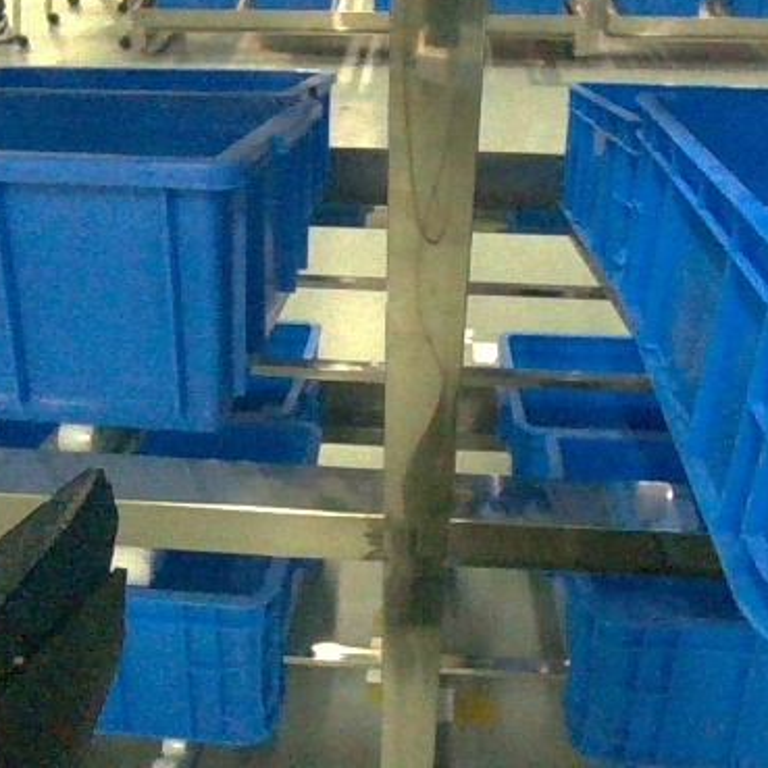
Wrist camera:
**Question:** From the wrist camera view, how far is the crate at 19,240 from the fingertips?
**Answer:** 43.9 cm

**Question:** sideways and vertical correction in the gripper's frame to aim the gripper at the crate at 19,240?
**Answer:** left: 21.7 cm; down: 14.8 cm

